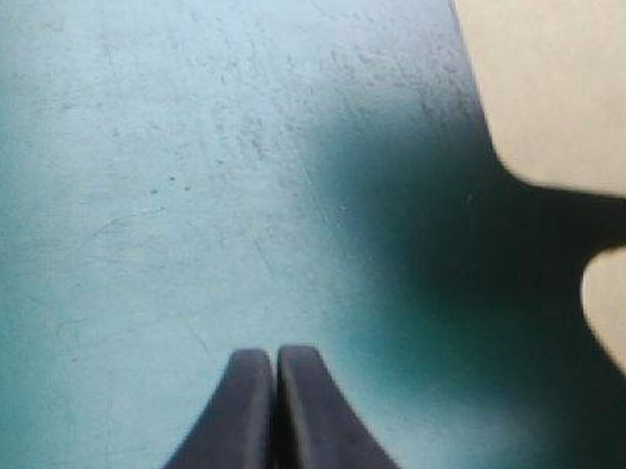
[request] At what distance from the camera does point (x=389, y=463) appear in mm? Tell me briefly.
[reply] Along the camera's viewing axis, point (x=389, y=463) is 85 mm out.
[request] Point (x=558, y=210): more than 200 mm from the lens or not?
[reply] Yes.
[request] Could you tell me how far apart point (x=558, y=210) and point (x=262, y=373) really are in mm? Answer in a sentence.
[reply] A straight line from point (x=558, y=210) to point (x=262, y=373) would be 329 mm long.
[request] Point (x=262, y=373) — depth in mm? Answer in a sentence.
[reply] From the viewpoint of this photo, point (x=262, y=373) is 105 mm away.
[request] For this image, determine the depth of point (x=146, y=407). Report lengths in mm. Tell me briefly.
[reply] The camera sees point (x=146, y=407) at a depth of 275 mm.
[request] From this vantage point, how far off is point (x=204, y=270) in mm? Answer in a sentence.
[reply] The distance between the camera and point (x=204, y=270) comes out to 326 mm.
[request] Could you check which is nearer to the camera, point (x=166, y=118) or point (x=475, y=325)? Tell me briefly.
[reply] Depth-wise, of point (x=166, y=118) and point (x=475, y=325), the nearer is point (x=475, y=325).
